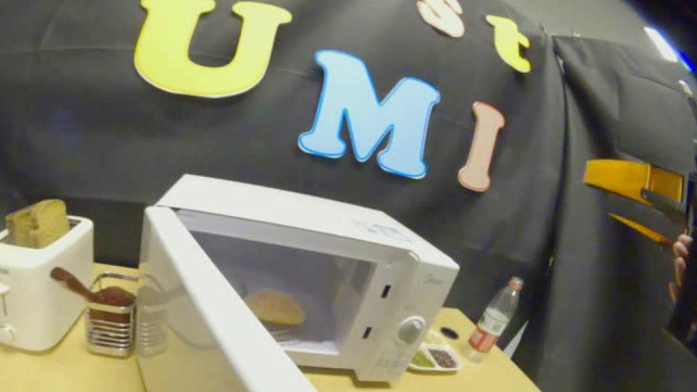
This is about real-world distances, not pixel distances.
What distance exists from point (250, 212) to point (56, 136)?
1.729 ft

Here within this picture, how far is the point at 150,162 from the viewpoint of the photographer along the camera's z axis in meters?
0.678

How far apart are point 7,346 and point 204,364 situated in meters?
0.435

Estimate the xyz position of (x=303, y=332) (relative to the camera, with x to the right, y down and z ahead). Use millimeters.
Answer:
(-71, 270, 562)

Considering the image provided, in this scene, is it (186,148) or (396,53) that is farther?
(396,53)

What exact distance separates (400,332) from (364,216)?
252 mm

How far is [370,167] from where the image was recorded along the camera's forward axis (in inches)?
36.93

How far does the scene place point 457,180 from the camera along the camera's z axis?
1.041 m

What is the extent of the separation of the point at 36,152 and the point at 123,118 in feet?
0.715

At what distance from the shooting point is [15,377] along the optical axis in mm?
234

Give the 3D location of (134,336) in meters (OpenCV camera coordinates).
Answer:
(-0.309, 0.227, 0.397)

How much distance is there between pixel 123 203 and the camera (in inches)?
25.73

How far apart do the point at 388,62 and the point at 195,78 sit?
0.496 m

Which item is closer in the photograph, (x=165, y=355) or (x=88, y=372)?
(x=165, y=355)

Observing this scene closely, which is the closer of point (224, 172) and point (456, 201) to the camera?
point (224, 172)

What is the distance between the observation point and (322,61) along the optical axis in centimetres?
83.9

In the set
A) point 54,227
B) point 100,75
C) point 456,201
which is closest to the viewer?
point 54,227

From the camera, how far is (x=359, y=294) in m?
0.527

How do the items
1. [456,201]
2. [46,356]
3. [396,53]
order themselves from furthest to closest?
[456,201]
[396,53]
[46,356]

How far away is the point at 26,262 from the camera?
0.288 metres

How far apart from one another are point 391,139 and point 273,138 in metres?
0.321

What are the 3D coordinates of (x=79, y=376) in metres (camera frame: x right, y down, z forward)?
(-0.357, 0.269, 0.304)

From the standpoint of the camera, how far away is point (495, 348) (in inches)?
33.06
